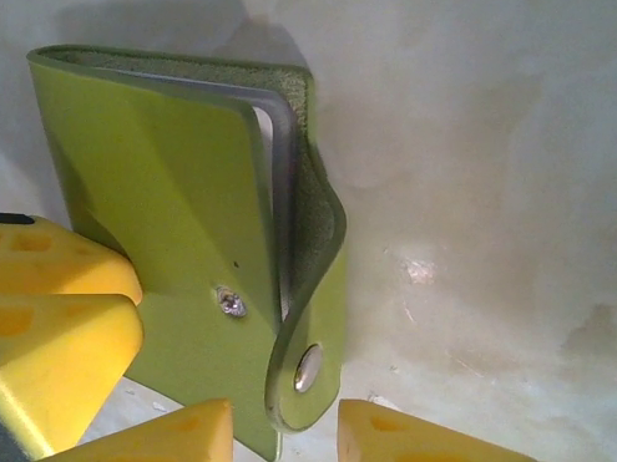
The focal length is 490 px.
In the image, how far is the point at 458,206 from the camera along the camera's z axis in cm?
9.9

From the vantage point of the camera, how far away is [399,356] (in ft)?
0.40

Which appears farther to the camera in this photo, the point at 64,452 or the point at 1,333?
the point at 1,333

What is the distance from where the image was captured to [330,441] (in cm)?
14.7

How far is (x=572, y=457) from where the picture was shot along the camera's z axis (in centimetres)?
11.0

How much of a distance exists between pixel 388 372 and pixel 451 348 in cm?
2.0

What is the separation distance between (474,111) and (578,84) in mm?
17

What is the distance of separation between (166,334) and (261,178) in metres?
0.07

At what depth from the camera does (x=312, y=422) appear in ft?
0.35

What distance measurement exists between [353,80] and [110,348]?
0.08 metres

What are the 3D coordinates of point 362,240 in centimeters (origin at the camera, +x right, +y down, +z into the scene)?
(1.2, 0.2, 11.3)

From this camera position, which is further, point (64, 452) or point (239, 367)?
point (239, 367)

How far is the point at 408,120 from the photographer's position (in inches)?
3.81

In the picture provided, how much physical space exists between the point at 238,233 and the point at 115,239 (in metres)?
0.05

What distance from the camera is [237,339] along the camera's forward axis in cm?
12.1

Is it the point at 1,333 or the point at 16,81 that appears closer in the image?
the point at 1,333

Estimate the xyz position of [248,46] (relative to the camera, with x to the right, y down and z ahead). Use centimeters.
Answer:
(-1.3, -4.0, 10.6)

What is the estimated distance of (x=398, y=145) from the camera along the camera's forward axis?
0.328 feet

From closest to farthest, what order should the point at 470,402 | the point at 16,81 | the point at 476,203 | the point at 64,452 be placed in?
1. the point at 64,452
2. the point at 476,203
3. the point at 470,402
4. the point at 16,81

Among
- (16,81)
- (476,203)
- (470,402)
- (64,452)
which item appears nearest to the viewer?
(64,452)

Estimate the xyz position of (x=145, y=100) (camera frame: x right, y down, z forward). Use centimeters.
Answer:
(-3.4, -2.7, 9.9)

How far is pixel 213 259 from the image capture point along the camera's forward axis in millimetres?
112

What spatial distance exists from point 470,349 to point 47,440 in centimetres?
9.4
